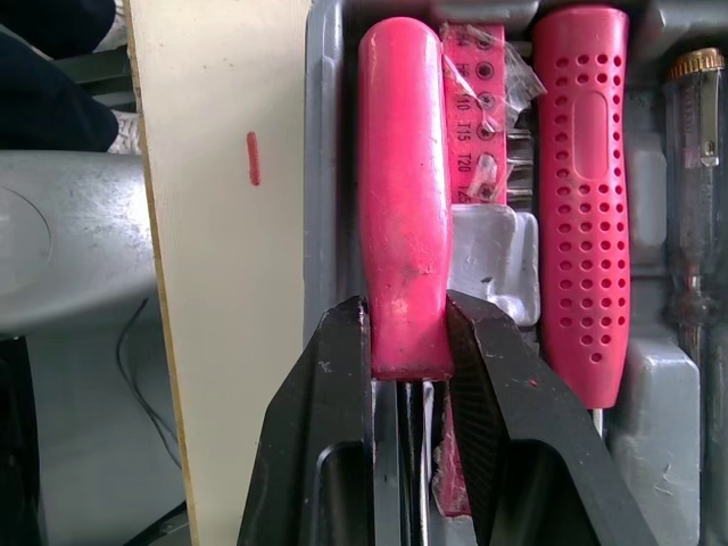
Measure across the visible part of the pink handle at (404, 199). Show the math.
Physical size ≈ 1.9 cm
Opposite edges: (359, 200), (451, 198)
Size in pixels = √((451 - 359)² + (200 - 198)²) = 92 px
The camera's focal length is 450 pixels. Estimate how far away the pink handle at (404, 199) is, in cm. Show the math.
Distance = focal length × physical size / size in pixels = 450 × 1.9 / 92 = 9.3 cm
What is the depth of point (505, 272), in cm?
11.2
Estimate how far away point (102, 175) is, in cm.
26.6
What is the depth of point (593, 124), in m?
0.110
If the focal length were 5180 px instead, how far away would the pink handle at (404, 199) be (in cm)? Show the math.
Distance = focal length × physical size / size in pixels = 5180 × 1.9 / 92 = 107.0 cm
